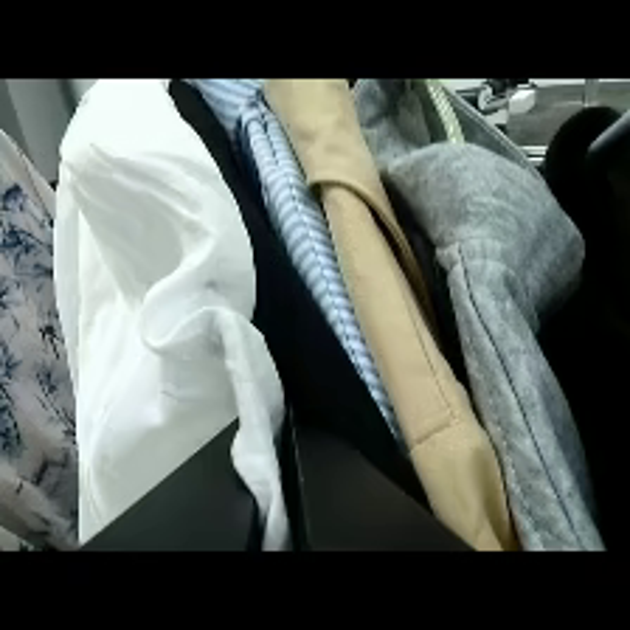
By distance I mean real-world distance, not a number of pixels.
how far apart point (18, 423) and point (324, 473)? Roughly 81.4 cm
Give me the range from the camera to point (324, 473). Roughly 12.9 cm
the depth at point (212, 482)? Roughly 12.0 cm
